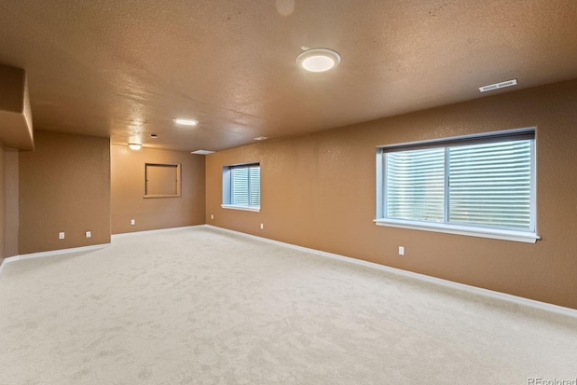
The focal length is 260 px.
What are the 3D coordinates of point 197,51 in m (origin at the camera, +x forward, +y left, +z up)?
(1.92, 0.67, 1.04)

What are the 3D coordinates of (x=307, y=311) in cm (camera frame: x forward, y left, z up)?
(257, -18, -117)

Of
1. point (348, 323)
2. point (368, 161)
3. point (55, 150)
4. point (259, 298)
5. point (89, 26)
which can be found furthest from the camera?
point (55, 150)

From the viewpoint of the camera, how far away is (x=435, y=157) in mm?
3511

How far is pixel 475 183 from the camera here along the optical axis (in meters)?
3.16

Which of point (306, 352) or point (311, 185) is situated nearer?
point (306, 352)

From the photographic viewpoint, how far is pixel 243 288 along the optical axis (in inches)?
124

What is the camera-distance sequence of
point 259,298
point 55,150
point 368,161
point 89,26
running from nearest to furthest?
point 89,26 → point 259,298 → point 368,161 → point 55,150

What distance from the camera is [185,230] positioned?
7.18m

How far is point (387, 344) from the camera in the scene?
2.05 m

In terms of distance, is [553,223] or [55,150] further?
[55,150]

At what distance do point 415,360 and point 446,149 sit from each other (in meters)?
2.59

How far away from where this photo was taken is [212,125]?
4182 millimetres

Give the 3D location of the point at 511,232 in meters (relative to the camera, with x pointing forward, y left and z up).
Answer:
(2.82, -2.41, -0.43)

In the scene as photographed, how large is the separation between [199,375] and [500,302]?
9.82 feet

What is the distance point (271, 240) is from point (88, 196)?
3.70 meters

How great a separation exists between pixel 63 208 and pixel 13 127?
8.88 ft

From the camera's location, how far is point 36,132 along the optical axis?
4524mm

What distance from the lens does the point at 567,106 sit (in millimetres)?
2450

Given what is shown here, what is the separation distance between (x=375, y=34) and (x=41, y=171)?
18.7 ft

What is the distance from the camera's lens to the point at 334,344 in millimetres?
2045

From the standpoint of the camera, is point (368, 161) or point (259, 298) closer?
point (259, 298)

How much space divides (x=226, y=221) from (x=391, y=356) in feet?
18.7
